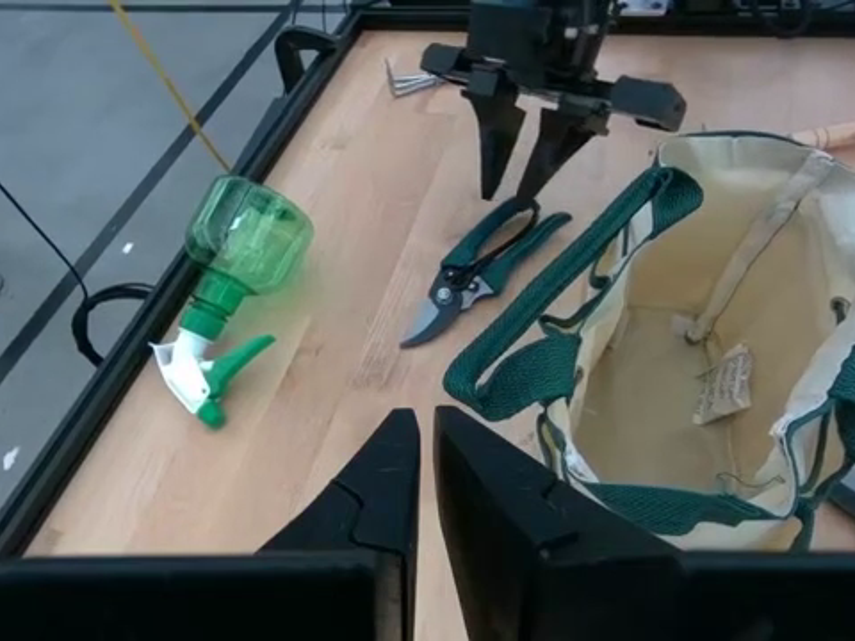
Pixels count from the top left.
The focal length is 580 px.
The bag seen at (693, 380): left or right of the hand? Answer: Right
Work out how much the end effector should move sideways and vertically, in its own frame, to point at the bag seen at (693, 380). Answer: Right 19.3 centimeters and down 9.7 centimeters
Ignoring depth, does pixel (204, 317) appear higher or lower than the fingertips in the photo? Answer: Higher
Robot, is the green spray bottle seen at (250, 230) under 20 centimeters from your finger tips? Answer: No
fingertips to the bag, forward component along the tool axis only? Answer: Approximately 22.7 centimeters
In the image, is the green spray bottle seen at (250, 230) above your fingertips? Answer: Yes
